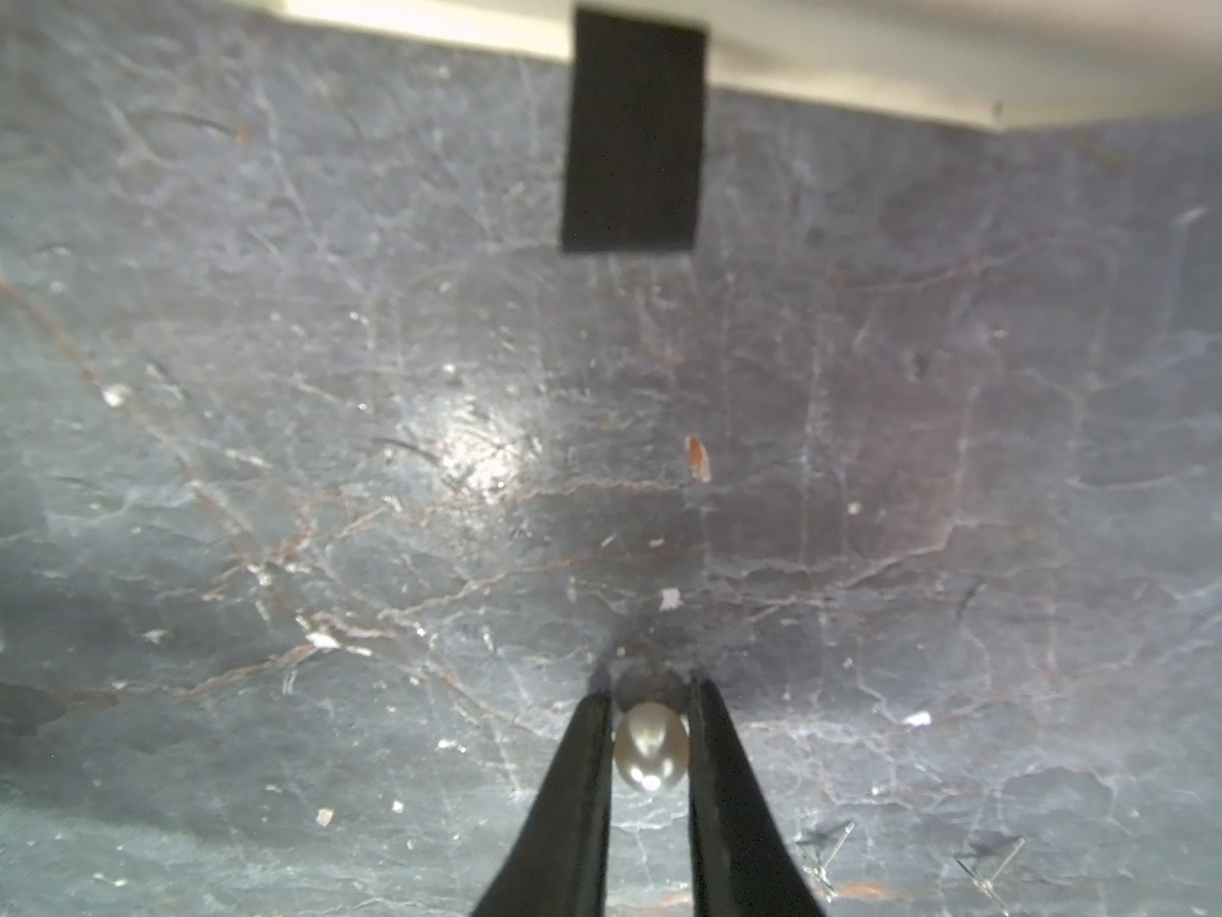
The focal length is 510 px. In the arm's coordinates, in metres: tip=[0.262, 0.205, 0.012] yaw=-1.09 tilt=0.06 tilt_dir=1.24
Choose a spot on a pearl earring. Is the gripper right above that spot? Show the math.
Pearl earring: pixel (651, 746)
Spot straight below the gripper: (646, 737)
Gap right in the image: about 0.002 m
Gap up in the image: about 0.001 m
Image right, in the arm's axes = (cos(yaw), sin(yaw)) = (cos(-1.09), sin(-1.09)) = (0.462, -0.887)
Image up, in the arm's axes = (-sin(yaw), cos(yaw)) = (0.887, 0.462)
Move = gap right * image right + gap up * image up = 0.002 * (0.462, -0.887) + 0.001 * (0.887, 0.462) = (0.002, -0.001) m
Target = tip + move = (0.262, 0.205) + (0.002, -0.001) = (0.264, 0.204) m
Distance to move = sqrt(0.002^2 + (-0.001)^2) = 0.002 m
Lined up (within 0.02 m)? 0.002 < 0.02, so yes
